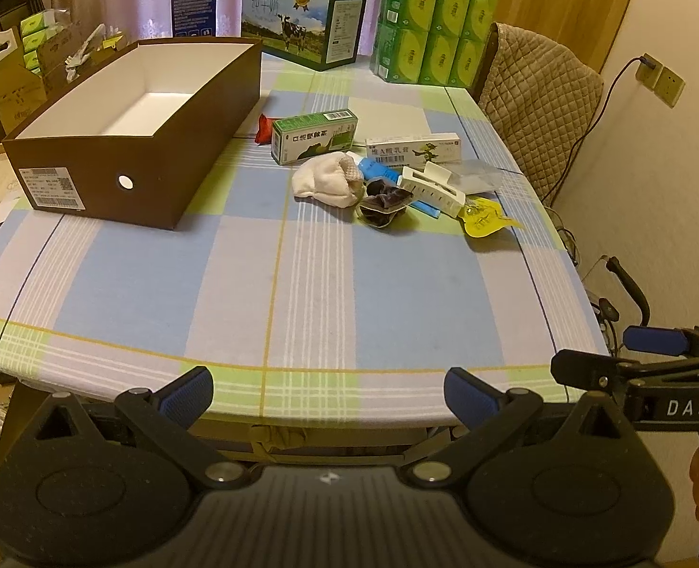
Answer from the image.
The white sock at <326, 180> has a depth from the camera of 15 inches.
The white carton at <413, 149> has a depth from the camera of 17 inches.
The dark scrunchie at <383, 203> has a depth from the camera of 15 inches.
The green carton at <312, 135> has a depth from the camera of 17 inches.
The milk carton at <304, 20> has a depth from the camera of 23 inches.
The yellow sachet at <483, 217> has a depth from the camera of 16 inches.
